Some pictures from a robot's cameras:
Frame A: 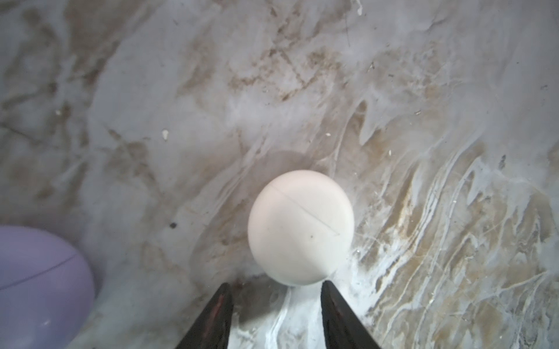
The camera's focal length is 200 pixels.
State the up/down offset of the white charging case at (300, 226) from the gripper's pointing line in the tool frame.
3.6 centimetres up

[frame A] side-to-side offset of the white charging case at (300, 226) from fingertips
1.1 centimetres to the right

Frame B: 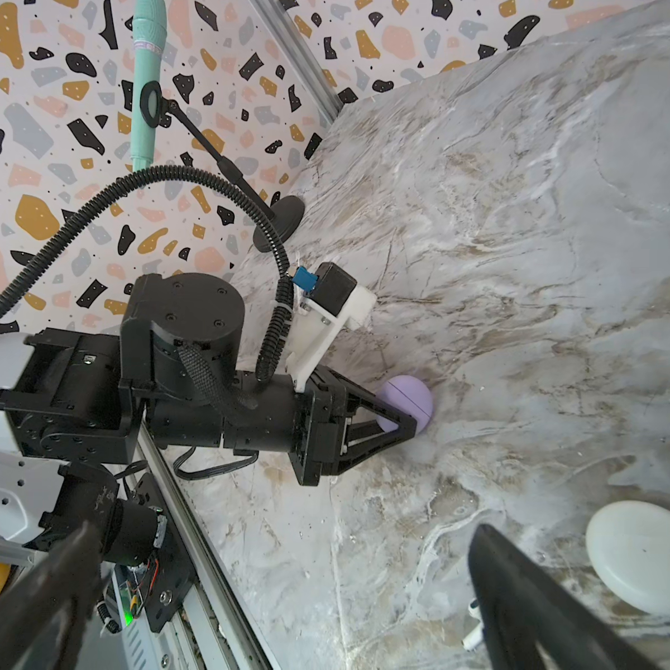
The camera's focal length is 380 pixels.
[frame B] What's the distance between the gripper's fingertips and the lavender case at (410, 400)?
24.8 centimetres

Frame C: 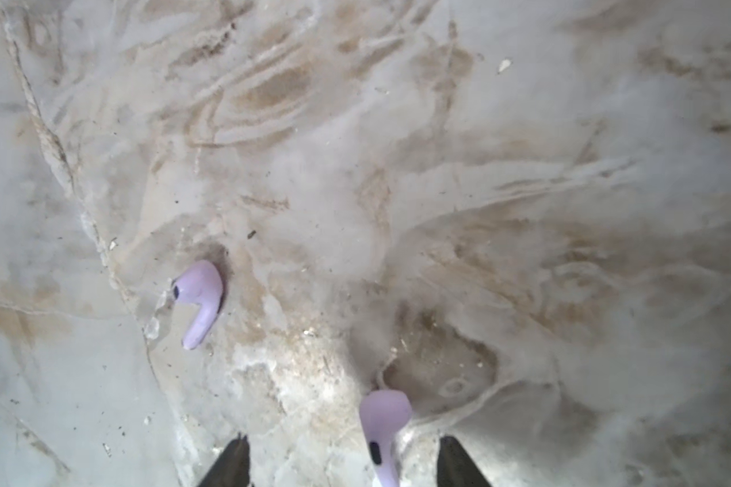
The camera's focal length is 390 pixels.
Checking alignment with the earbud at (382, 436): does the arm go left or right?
right

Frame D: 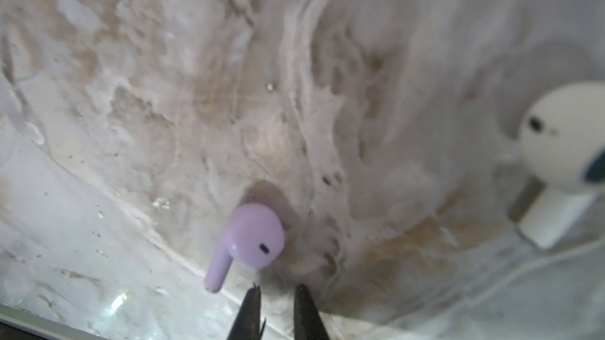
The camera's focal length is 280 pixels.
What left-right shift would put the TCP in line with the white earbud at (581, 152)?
4.3 centimetres to the right

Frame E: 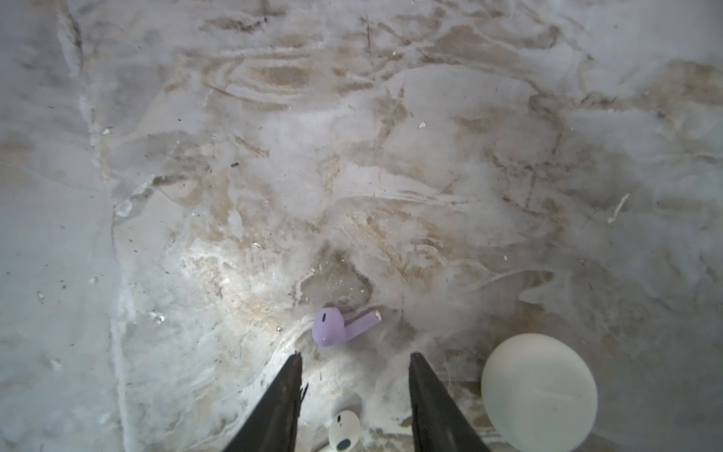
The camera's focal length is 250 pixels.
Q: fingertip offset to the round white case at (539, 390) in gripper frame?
8.1 centimetres to the right, 2.3 centimetres down and 0.6 centimetres forward

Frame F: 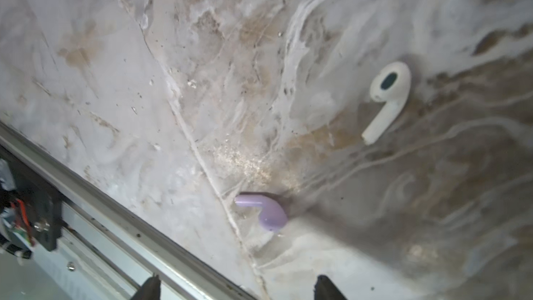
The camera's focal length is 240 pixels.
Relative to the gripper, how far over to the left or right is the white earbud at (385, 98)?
5.9 centimetres to the right

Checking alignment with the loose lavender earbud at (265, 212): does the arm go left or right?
right

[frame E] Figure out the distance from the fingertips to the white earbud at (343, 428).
4.4 centimetres

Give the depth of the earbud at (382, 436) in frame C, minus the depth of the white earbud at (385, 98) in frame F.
2.5 centimetres

